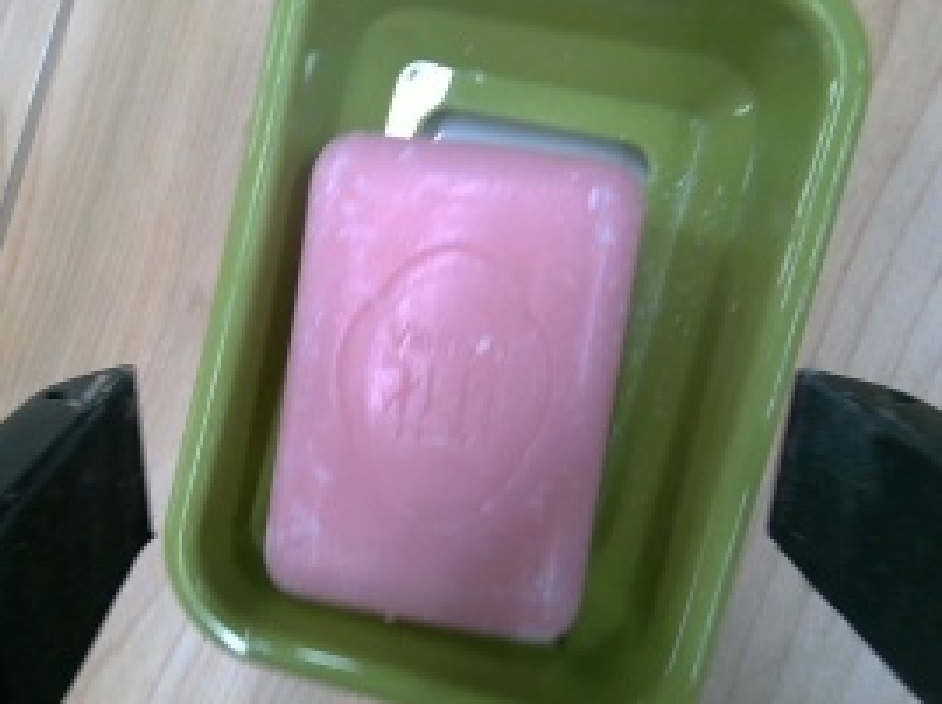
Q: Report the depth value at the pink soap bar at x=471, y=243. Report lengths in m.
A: 0.112
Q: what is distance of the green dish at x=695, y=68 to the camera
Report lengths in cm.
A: 12.4
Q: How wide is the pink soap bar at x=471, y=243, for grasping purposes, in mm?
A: 49
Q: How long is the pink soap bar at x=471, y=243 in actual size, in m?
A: 0.073
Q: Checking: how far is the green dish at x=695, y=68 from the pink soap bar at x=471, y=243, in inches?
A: 2.0
